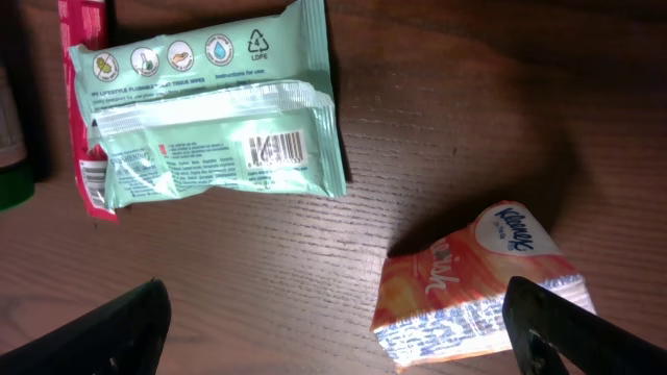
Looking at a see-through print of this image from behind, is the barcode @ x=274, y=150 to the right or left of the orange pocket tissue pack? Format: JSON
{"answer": "right"}
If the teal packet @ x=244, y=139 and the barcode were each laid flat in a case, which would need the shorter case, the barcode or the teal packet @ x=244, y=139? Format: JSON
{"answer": "the barcode"}
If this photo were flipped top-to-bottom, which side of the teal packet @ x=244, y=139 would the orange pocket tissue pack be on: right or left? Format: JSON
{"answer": "right"}
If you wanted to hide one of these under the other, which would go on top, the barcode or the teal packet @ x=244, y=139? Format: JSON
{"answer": "the teal packet"}
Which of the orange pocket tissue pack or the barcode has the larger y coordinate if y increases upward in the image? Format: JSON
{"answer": "the barcode"}
